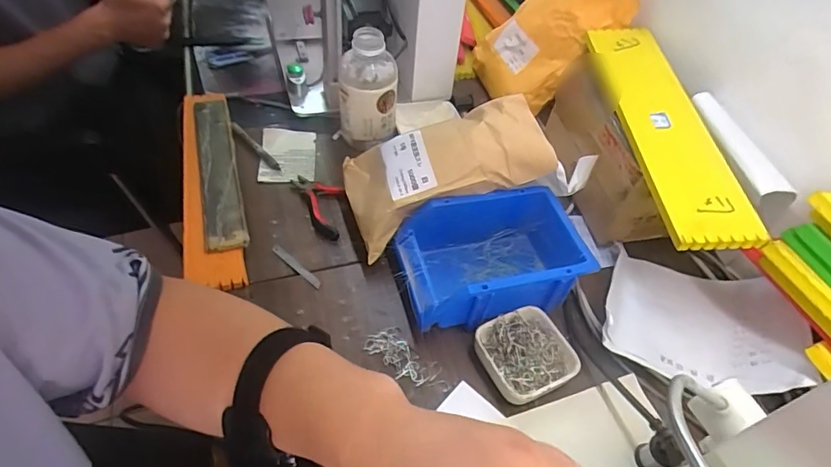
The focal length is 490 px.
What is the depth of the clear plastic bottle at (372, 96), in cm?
63.7
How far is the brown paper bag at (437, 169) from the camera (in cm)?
54.3
